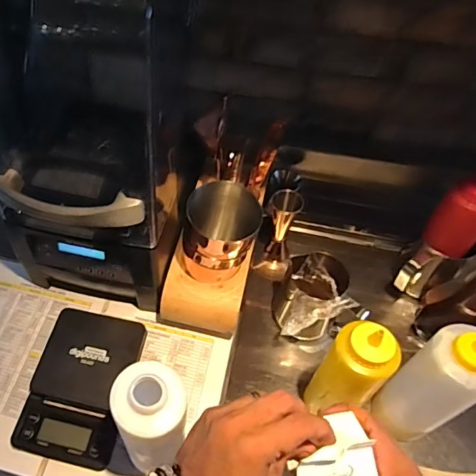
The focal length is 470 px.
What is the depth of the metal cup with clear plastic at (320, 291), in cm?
66.1
